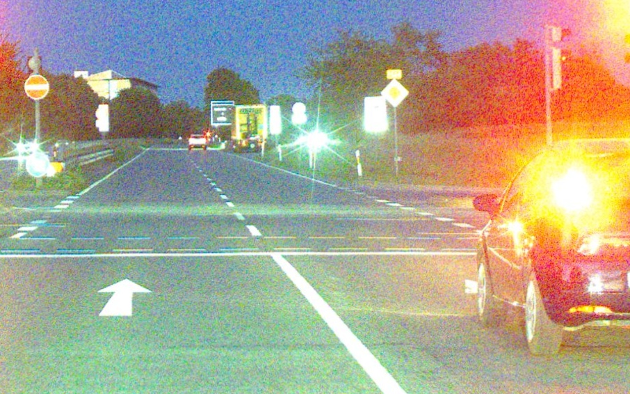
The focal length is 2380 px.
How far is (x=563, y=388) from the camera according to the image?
14373 millimetres

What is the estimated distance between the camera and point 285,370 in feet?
50.1

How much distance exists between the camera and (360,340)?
17.3 meters

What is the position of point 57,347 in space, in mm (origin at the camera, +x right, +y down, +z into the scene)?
(-1800, 1048, 16604)

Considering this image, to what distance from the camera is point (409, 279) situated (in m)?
24.3

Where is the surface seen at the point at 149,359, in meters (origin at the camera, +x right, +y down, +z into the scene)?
(-1.12, 1.09, 16.04)

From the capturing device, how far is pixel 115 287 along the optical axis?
22.7 metres

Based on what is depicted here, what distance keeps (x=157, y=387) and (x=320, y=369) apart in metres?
1.55

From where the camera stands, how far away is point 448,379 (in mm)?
14787

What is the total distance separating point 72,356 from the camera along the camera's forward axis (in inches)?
635

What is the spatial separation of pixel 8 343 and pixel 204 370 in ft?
7.78

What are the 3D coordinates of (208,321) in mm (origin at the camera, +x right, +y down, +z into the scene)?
(-849, 989, 19046)

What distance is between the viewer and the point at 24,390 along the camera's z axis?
45.7ft

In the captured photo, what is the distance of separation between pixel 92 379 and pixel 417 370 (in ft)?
6.93

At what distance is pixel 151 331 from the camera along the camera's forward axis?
707 inches

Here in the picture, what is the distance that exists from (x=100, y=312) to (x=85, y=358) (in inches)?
153
